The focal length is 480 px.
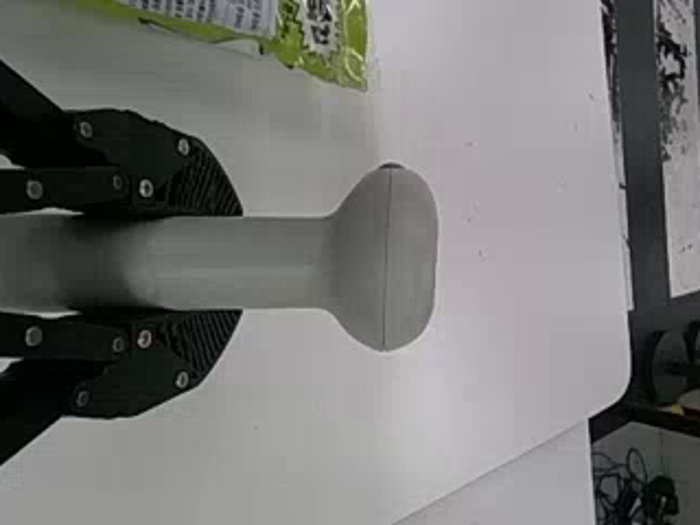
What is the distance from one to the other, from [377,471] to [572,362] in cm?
23.2

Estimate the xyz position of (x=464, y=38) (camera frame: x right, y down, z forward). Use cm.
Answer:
(9.4, -18.3, 37.8)

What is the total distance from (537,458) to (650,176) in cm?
192.3

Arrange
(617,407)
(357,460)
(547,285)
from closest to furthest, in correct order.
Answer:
(357,460)
(547,285)
(617,407)

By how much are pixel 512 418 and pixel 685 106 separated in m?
2.411

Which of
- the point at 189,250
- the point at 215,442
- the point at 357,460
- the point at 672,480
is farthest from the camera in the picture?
the point at 672,480

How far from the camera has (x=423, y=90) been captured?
355 mm

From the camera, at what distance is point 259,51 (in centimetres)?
26.6

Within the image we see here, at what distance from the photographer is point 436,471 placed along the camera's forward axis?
357 millimetres

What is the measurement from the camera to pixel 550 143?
0.430 m

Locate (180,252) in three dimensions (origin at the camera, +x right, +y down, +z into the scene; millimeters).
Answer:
(-62, -4, 182)

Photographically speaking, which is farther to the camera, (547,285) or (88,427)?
(547,285)

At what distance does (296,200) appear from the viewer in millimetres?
302

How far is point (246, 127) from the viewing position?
28.7 centimetres

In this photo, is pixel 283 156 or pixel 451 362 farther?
pixel 451 362

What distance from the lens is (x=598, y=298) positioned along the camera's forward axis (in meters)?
0.468

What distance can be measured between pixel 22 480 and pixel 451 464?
0.271 m

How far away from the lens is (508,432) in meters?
0.398

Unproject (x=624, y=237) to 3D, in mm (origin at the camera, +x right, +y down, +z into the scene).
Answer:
(1113, -102, 1831)

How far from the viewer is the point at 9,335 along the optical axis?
5.36 inches

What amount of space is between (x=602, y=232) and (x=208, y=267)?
0.431 meters

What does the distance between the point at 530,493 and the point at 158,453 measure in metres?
0.383

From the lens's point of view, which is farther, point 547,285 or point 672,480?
point 672,480
